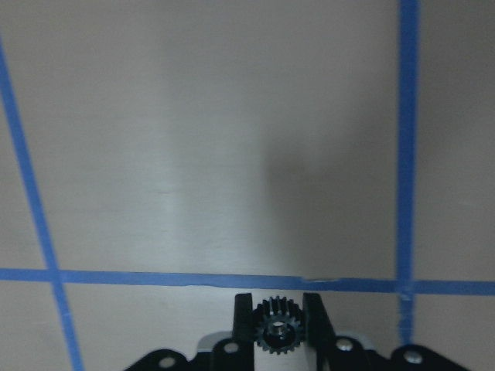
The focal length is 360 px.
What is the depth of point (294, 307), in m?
0.144
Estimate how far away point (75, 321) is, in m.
0.282
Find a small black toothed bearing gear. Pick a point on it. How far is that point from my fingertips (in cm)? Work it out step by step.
Where the fingertips would meet: at (277, 315), depth ≈ 16.0 cm
Small black toothed bearing gear: at (279, 332), depth ≈ 14.3 cm
Ahead = object depth − fingertip depth = 14.3 − 16.0 = -1.7 cm
Right of the fingertips ≈ 0.0 cm
Down from the fingertips ≈ 0.1 cm
Distance = √(ahead² + right² + down²) = √((-1.7)² + 0.0² + 0.1²) = 1.7 cm
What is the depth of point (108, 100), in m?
0.227
